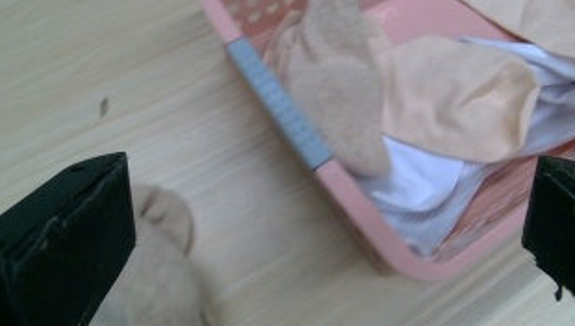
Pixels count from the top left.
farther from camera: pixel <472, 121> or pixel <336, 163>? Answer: pixel <472, 121>
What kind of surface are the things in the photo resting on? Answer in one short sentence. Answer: They are on a light-coloured surface with a wood grain.
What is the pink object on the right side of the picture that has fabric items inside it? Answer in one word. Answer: Basket
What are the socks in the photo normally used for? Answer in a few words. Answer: Covering and warming feet
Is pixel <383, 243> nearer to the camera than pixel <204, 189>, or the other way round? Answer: pixel <383, 243>
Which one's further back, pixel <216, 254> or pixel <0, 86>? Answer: pixel <0, 86>
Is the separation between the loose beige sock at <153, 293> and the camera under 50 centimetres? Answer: Yes
